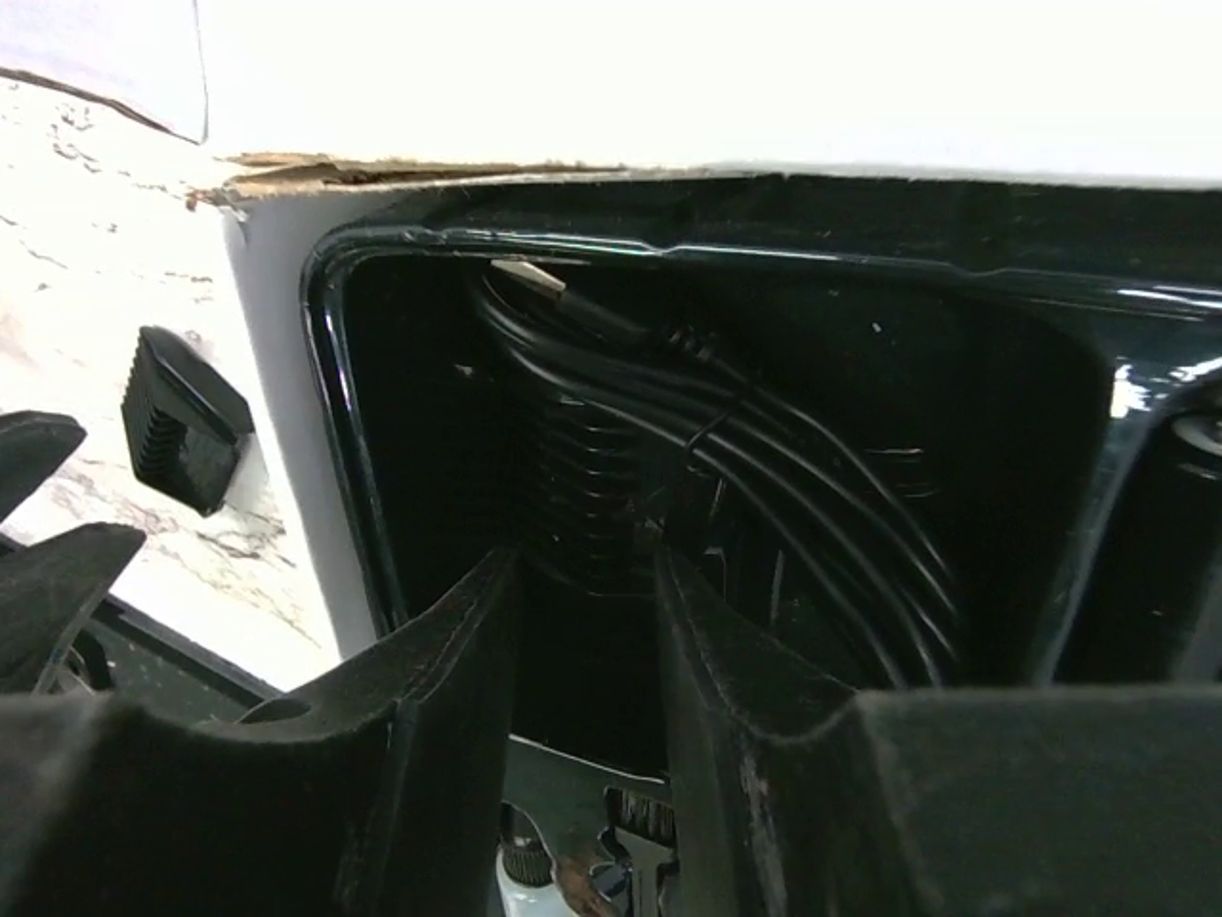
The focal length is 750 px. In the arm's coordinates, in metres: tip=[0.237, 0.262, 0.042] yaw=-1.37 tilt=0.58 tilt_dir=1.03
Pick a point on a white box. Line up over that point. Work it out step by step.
White box: at (277, 383)
Spot straight below the gripper: (585, 561)
Error right in the picture ≈ -0.034 m
Error up in the picture ≈ 0.046 m
Picture right, in the arm's axes = (cos(yaw), sin(yaw)) = (cos(-1.37), sin(-1.37)) = (0.199, -0.980)
Picture up, in the arm's axes = (-sin(yaw), cos(yaw)) = (0.980, 0.199)
Move = error right × picture right + error up × picture up = -0.034 × (0.199, -0.980) + 0.046 × (0.980, 0.199) = (0.038, 0.042) m
Target = tip + move = (0.237, 0.262) + (0.038, 0.042) = (0.275, 0.304) m
Length of the move = √(0.038² + 0.042²) = 0.057 m
Already lined up (within 0.02 m)? 0.057 ≥ 0.02, so no
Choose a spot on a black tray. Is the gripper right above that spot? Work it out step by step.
Black tray: at (340, 383)
Spot straight below the gripper: (585, 561)
Error right in the picture ≈ -0.026 m
Error up in the picture ≈ 0.045 m
Picture right, in the arm's axes = (cos(yaw), sin(yaw)) = (cos(-1.37), sin(-1.37)) = (0.199, -0.980)
Picture up, in the arm's axes = (-sin(yaw), cos(yaw)) = (0.980, 0.199)
Move = error right × picture right + error up × picture up = -0.026 × (0.199, -0.980) + 0.045 × (0.980, 0.199) = (0.039, 0.034) m
Target = tip + move = (0.237, 0.262) + (0.039, 0.034) = (0.276, 0.296) m
Length of the move = √(0.039² + 0.034²) = 0.052 m
Lined up (within 0.02 m)? 0.052 ≥ 0.02, so no
